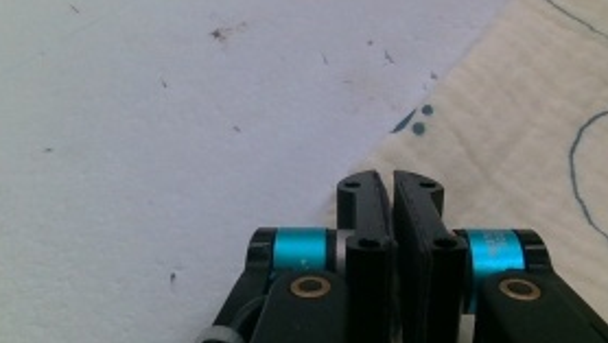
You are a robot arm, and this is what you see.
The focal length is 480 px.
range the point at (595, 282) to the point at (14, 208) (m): 0.145
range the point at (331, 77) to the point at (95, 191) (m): 0.078
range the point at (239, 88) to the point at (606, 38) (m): 0.119
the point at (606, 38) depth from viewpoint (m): 0.147
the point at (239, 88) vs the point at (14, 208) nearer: point at (14, 208)
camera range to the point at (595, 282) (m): 0.091
